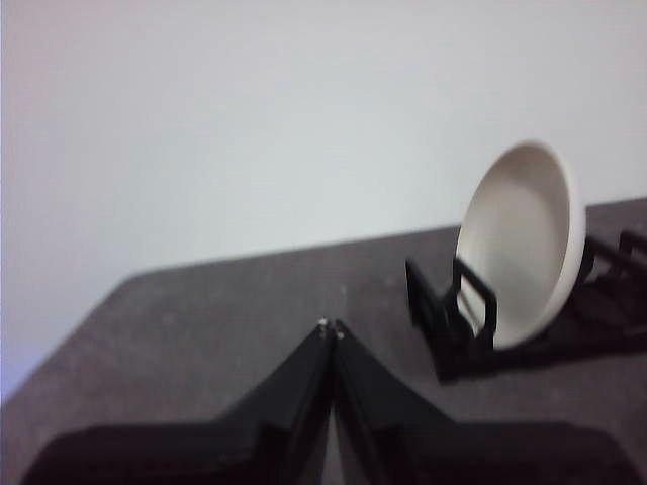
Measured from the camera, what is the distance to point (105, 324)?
0.661 meters

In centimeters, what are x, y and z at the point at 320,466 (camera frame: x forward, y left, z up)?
(10.9, 0.2, -5.3)

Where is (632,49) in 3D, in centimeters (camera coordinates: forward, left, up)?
(74.4, -48.8, 31.5)

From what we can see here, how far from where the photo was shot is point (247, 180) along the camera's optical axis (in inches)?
31.73

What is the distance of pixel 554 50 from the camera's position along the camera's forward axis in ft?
2.449

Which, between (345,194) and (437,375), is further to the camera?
(345,194)

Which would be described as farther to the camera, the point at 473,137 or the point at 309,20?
the point at 473,137

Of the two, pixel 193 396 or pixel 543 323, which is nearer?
pixel 543 323

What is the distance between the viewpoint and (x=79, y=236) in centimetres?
82.2

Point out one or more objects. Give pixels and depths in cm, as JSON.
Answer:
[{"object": "cream-white plate", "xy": [521, 244], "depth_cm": 46.7}]

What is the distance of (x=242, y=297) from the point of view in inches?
26.79

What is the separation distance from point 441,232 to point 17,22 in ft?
2.506

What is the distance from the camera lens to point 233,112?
76.9 cm

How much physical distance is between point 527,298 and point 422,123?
437 millimetres

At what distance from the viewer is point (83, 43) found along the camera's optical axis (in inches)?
28.60

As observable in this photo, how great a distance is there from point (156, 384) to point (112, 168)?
0.442 metres

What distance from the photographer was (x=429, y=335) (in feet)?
1.597

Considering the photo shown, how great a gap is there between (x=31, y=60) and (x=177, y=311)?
46.9 centimetres
